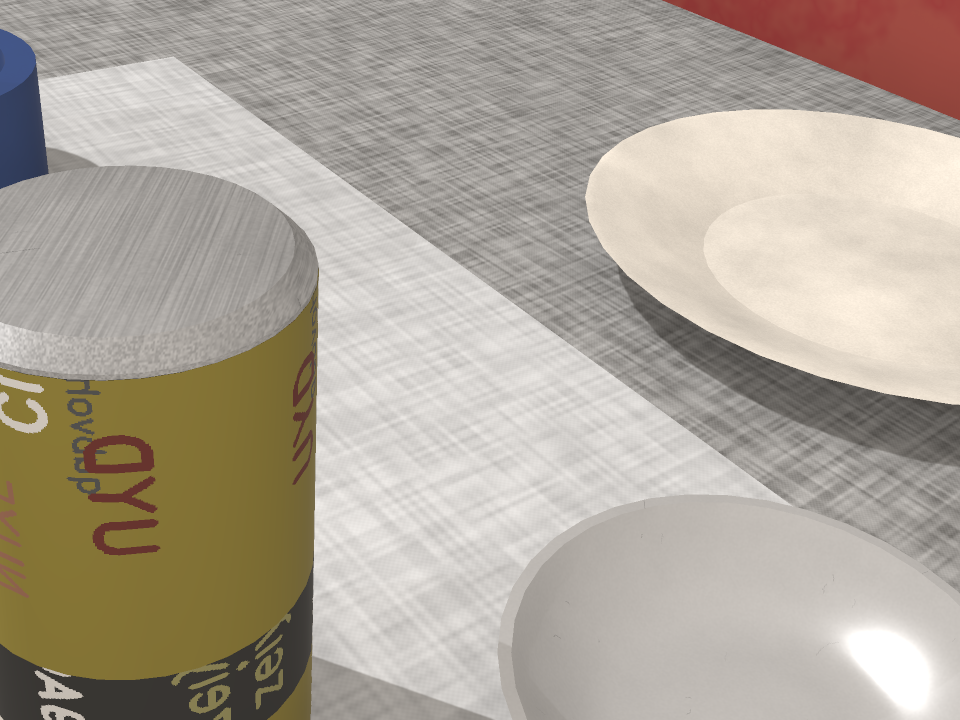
Prompt: Would you say point 155,706 is behind point 652,590, depth-wise, from the camera's view? Yes or no?
Response: no

Prompt: Would you say point 854,275 is behind point 29,596, depth-wise, from the camera's view? Yes or no?
Response: yes

Prompt: Depth of point 138,377 from the viewer (mm)? A rough figure will do.
Response: About 191 millimetres.

